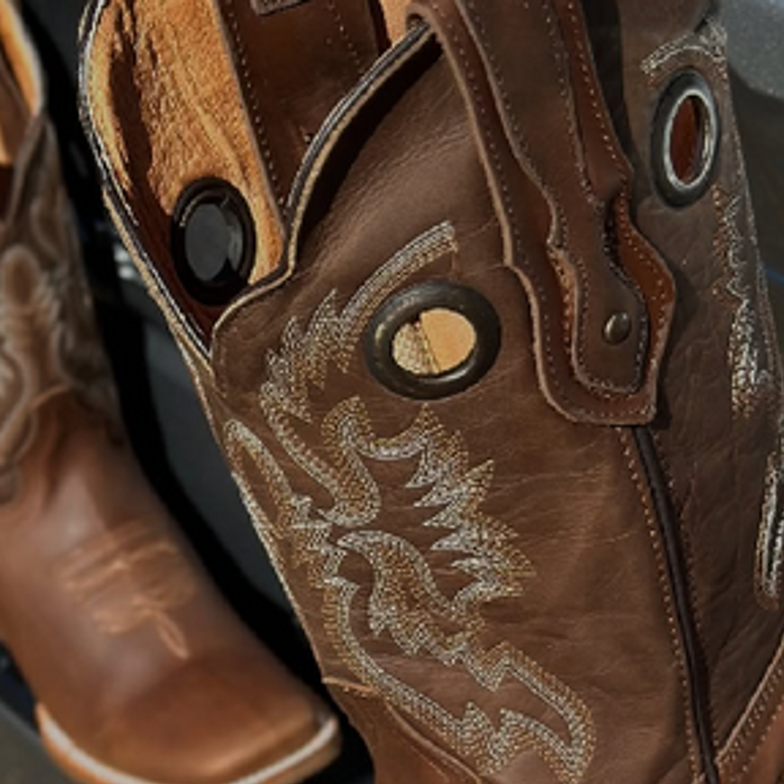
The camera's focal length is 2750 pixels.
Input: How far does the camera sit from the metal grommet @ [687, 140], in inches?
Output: The depth is 25.1 in.
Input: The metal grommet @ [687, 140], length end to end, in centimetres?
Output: It's 3.1 cm long.
